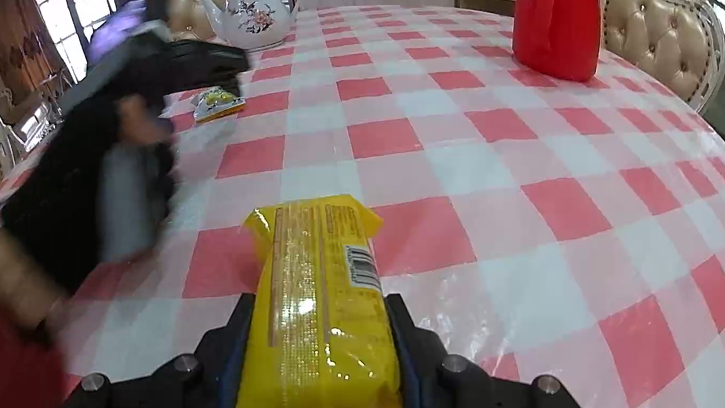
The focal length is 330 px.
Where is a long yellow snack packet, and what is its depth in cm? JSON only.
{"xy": [321, 366], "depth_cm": 8.4}
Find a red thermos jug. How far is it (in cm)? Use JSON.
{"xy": [556, 11], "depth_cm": 24.8}
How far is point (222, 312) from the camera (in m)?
0.163
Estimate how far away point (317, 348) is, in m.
0.088
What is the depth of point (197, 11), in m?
0.981
